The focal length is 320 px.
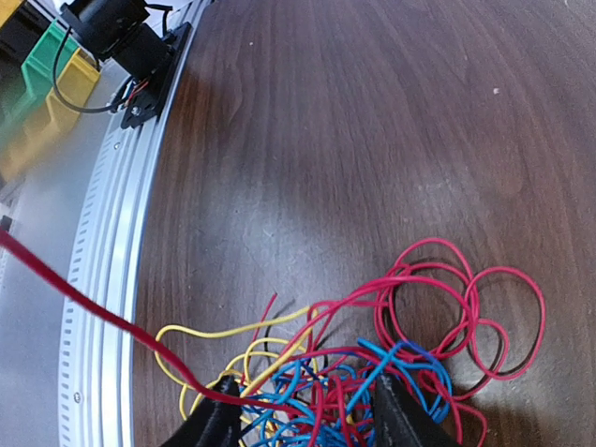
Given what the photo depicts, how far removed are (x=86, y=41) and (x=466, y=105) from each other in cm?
37.3

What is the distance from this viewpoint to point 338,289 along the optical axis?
16.4 centimetres

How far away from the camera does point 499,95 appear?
0.163m

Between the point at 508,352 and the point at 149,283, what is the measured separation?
0.239 meters

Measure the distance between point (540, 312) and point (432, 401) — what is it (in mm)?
66

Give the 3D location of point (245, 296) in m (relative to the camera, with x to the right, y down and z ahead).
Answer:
(-0.032, 0.044, 0.186)

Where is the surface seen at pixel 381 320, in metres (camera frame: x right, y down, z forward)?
(0.040, 0.047, 0.145)

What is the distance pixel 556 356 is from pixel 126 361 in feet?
0.910

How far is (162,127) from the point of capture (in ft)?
0.997

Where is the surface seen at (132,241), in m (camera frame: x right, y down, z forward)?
(-0.145, 0.016, 0.253)

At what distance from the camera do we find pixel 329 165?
19.6 cm

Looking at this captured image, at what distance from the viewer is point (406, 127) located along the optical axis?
0.601 feet

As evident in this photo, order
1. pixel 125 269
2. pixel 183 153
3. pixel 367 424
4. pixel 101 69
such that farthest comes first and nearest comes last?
1. pixel 101 69
2. pixel 183 153
3. pixel 125 269
4. pixel 367 424

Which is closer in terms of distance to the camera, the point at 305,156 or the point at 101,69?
the point at 305,156

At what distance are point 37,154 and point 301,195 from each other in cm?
61.7

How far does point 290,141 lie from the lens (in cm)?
21.8

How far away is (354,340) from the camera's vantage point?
5.90 inches

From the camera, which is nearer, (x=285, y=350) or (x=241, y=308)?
(x=285, y=350)

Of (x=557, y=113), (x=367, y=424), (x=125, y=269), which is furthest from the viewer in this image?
(x=125, y=269)

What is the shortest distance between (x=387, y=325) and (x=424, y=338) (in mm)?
19

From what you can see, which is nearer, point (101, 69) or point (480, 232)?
point (480, 232)

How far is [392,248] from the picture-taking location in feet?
0.525

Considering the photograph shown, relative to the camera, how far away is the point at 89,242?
11.23 inches
